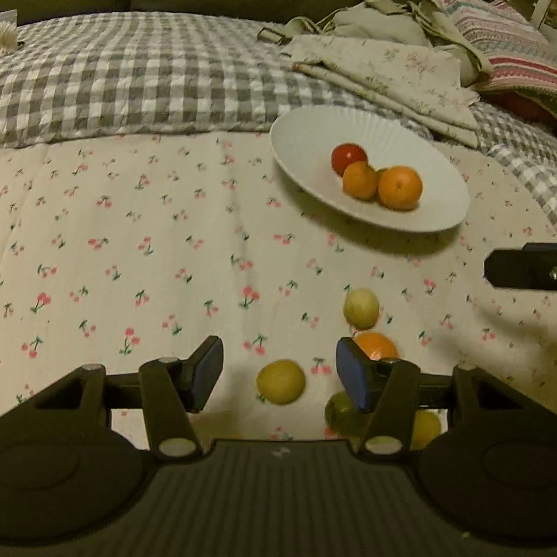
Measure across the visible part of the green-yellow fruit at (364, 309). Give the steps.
Actual size: about 2.5 cm
Edges: (343, 309), (379, 309)
Apparent size = 379 - 343 = 36 px
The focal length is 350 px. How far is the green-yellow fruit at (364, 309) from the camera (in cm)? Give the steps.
Distance from the camera = focal length * actual size / apparent size = 350 * 2.5 / 36 = 24.3 cm
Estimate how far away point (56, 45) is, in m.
0.368
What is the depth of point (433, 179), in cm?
35.0
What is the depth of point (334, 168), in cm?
34.8
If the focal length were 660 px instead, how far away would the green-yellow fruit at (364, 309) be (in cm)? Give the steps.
Distance from the camera = focal length * actual size / apparent size = 660 * 2.5 / 36 = 45.8 cm
